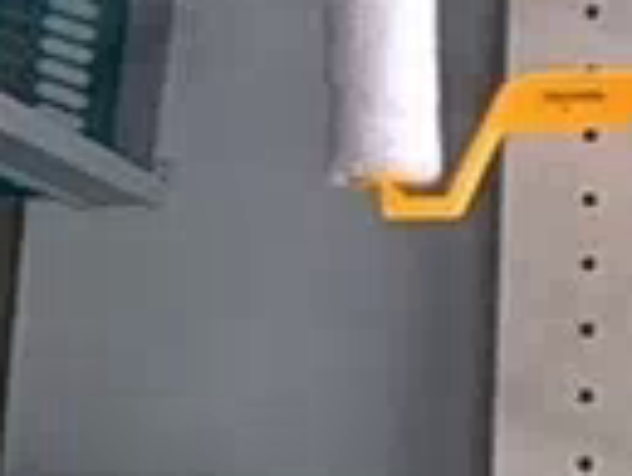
the point at <36, 468> camera distance (cm): 57
distance from camera to the point at <208, 262> (cm): 56
distance from camera to the point at <26, 326> (cm): 59
